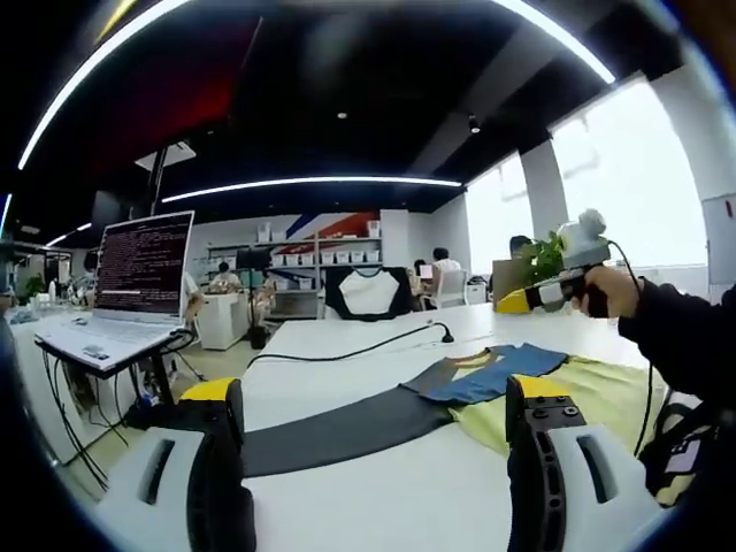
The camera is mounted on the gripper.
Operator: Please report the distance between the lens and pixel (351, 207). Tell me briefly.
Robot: Somewhere near 5.3 m.
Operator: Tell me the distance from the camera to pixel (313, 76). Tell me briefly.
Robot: Roughly 1.7 m from the viewpoint.
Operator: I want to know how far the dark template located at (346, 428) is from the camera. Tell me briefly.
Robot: Roughly 0.3 m from the viewpoint.
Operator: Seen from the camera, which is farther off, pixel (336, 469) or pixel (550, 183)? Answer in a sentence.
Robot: Pixel (550, 183) lies farther out.
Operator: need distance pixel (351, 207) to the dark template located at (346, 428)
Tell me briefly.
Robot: 5.3 m
